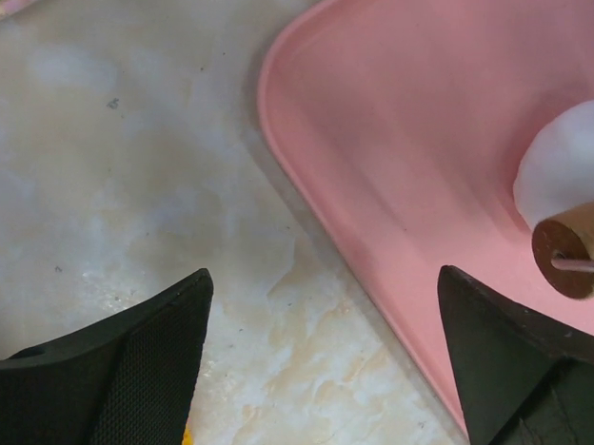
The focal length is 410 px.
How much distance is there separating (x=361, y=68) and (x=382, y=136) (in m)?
0.028

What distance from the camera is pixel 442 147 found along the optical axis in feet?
0.567

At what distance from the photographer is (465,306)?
0.117 m

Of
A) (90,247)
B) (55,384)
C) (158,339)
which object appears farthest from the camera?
(90,247)

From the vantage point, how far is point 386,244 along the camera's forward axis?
179mm

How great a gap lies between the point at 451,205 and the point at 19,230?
170mm

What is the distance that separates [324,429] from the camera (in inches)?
7.83

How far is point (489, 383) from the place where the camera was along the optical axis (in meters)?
0.099

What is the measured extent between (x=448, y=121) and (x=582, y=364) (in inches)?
5.06

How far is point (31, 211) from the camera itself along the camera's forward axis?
0.151m

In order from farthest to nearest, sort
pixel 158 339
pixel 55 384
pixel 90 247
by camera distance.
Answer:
pixel 90 247, pixel 158 339, pixel 55 384

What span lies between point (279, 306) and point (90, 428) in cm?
10.7

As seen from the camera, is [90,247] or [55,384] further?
[90,247]

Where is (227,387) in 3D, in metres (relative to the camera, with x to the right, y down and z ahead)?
(-0.030, 0.073, 0.183)

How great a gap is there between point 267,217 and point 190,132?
0.043 m

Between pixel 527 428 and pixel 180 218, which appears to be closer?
pixel 527 428

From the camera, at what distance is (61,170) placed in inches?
5.90

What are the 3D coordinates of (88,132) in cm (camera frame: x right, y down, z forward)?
(-7.3, -3.1, 14.8)

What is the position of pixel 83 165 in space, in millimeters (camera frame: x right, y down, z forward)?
(-75, -20, 151)

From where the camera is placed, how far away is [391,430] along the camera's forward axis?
0.207 m

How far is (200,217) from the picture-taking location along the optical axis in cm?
16.3

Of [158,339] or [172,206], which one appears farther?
[172,206]

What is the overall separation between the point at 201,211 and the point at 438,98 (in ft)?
0.352
